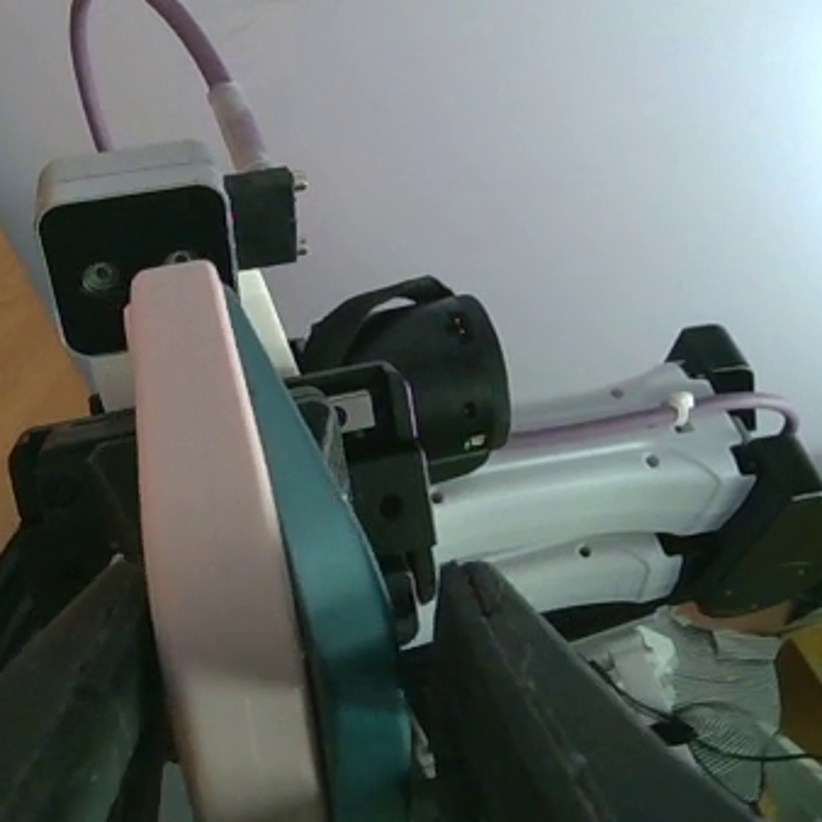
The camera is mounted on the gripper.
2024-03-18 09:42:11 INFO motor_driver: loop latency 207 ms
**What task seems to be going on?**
A pink and teal object seems to be held between the grippers of two robot arms, perhaps being passed from one to the other.

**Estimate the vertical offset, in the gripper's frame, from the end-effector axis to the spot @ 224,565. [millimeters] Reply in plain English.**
The gripper-frame vertical offset from the gripper line to the spot @ 224,565 comes out to 17 millimetres up.

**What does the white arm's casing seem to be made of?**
Smooth hard plastic or painted metal

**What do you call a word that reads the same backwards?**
A word that reads the same backwards is called a palindrome.

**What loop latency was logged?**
The logged loop latency was 207 ms.

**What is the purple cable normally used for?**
A cable like that normally carries power or data between devices.

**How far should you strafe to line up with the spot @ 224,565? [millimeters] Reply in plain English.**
I need to move sideways to line up with the spot @ 224,565, and the move is 6 millimetres left.

